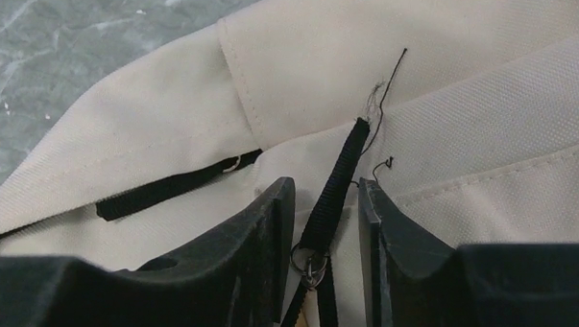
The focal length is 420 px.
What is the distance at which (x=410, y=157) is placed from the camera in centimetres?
14.5

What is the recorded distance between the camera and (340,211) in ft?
0.478

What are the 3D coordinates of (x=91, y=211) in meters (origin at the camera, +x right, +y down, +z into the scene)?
(-0.079, 0.019, 0.182)

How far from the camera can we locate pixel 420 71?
150 millimetres

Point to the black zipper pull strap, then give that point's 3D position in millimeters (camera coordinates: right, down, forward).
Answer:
(335, 176), at (16, 5, 145)

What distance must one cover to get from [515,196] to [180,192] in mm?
128

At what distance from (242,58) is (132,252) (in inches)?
3.48

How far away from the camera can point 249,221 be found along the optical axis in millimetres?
105

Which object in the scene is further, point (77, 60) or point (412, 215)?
point (77, 60)

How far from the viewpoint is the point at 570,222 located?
12.8 cm

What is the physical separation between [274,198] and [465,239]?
0.067 m

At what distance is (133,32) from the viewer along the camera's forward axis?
248 millimetres

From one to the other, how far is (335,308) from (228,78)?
0.099 meters

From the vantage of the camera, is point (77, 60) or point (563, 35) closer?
point (563, 35)

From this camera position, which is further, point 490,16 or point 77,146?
point 77,146

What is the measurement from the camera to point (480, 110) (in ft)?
0.447

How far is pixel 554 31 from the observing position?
136 millimetres

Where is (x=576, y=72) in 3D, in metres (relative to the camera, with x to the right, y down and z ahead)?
(0.096, -0.030, 0.126)

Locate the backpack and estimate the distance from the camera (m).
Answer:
(504,53), 0.141 m
